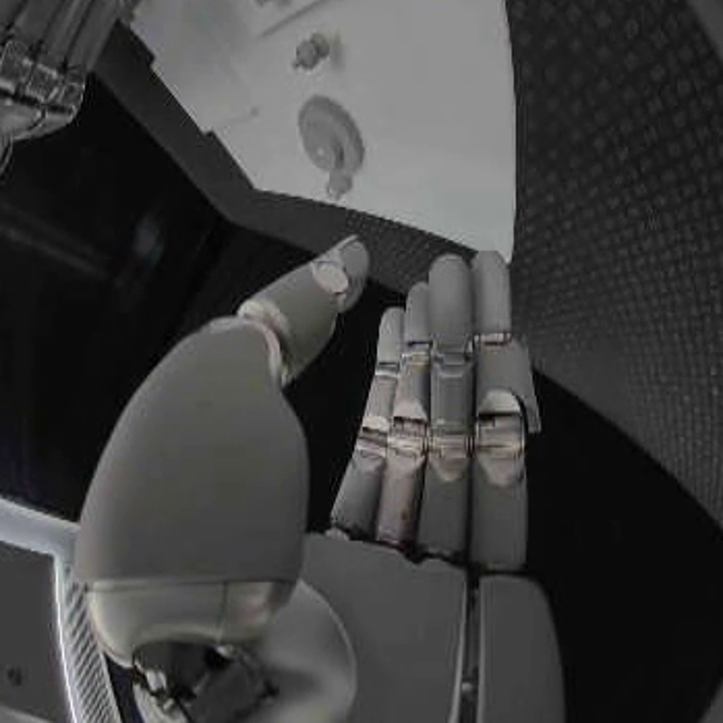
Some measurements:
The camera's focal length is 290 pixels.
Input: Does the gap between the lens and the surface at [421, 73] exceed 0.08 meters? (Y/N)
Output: Y
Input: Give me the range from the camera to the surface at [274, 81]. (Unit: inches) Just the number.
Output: 6.7
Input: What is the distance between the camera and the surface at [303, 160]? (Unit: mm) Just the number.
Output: 241
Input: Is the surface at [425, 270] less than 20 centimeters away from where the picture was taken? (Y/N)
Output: N
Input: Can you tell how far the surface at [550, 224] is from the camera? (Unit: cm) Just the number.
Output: 13.5
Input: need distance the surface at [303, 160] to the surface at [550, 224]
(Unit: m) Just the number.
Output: 0.210
